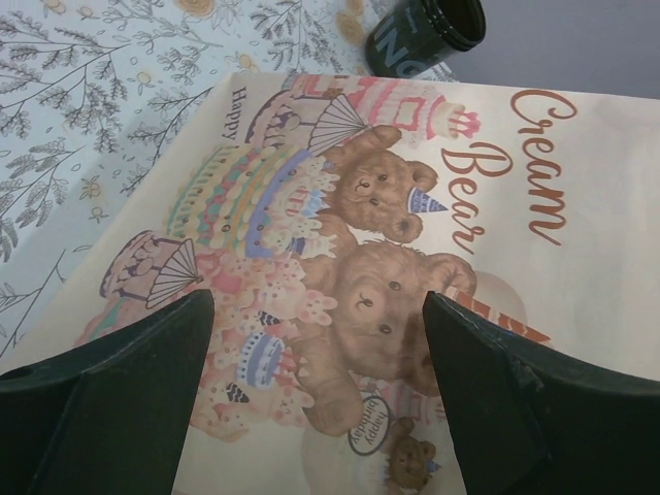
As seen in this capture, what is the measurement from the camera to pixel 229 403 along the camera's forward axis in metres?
0.147

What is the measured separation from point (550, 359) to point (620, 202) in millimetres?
106

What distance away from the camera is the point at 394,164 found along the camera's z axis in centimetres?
18.7

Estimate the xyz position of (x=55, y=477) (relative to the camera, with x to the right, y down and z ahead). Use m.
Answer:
(-0.044, 0.038, 0.066)

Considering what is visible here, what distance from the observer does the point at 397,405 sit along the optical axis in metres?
0.136

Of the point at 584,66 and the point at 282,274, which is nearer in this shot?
the point at 282,274

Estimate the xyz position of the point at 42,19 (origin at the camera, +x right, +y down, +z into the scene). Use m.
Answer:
(-0.182, -0.152, 0.261)

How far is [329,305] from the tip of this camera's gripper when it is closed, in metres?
0.012

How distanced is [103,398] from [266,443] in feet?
0.250

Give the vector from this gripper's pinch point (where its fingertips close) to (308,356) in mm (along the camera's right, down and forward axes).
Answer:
(-3, 21, 1)

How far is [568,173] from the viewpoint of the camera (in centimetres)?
16.6

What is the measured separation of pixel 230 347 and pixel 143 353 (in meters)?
0.066

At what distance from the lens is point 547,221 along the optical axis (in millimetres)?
161

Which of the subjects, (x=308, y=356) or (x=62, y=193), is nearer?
(x=308, y=356)

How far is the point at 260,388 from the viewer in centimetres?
14.8

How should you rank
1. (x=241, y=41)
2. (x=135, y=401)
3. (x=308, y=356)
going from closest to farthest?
(x=135, y=401) → (x=308, y=356) → (x=241, y=41)

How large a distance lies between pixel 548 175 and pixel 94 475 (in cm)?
18.2

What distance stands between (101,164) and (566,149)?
267 mm

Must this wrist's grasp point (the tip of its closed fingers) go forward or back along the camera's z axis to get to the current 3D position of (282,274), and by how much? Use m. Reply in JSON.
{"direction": "forward", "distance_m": 0.021}

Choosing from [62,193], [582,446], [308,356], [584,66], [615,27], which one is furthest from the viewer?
[584,66]

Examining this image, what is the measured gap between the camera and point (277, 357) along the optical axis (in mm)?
153

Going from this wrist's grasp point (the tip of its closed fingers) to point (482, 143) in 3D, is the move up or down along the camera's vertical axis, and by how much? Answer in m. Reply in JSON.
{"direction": "up", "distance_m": 0.066}

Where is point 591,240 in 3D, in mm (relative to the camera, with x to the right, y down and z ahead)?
(102, -4, 151)

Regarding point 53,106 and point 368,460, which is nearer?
point 368,460

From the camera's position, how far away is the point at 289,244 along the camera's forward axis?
17.7 cm

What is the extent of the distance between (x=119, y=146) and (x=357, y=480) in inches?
9.99

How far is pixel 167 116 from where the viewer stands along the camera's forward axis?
29.9 cm
